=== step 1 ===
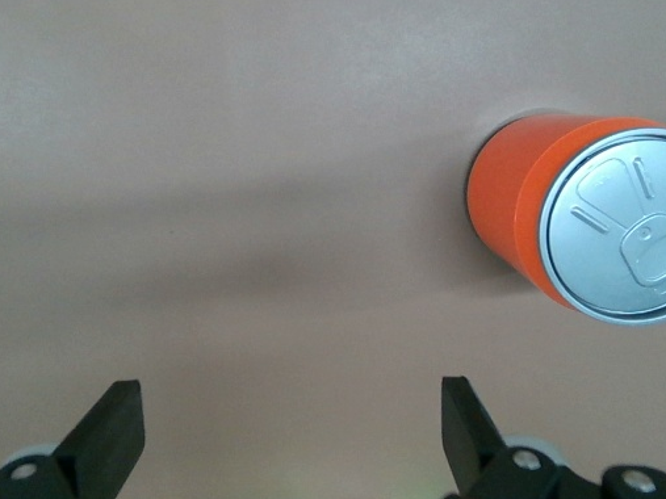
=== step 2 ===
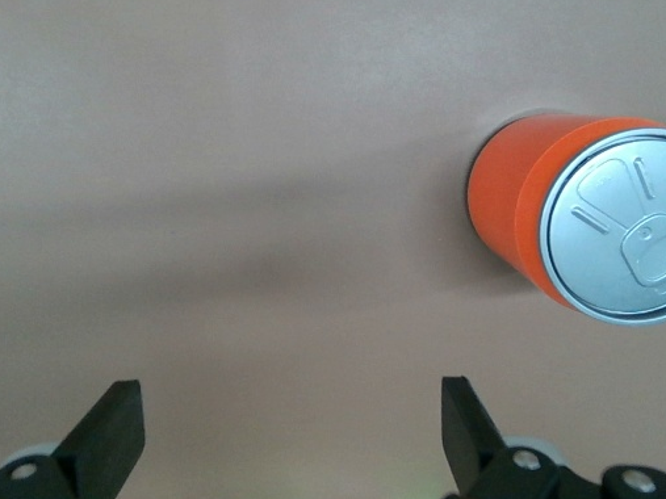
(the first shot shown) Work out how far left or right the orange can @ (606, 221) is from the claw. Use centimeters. 24.0 cm to the right
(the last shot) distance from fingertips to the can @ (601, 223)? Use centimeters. 34.3 cm
